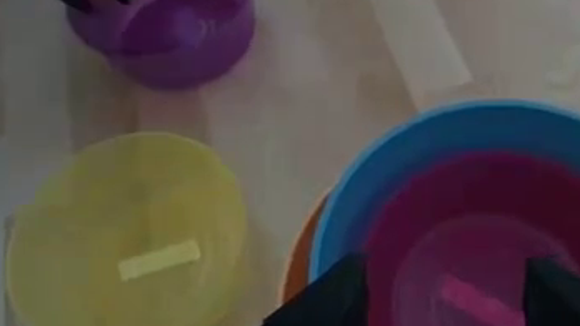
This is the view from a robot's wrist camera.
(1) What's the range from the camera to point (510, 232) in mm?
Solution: 243 millimetres.
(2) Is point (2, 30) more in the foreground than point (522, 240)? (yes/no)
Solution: No.
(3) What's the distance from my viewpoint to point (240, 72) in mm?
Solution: 386 millimetres.
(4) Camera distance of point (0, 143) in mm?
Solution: 392 millimetres.
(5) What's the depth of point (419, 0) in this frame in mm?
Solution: 392 millimetres.
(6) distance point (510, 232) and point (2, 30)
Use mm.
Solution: 399 millimetres.
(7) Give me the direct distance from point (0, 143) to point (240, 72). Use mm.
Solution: 163 millimetres.
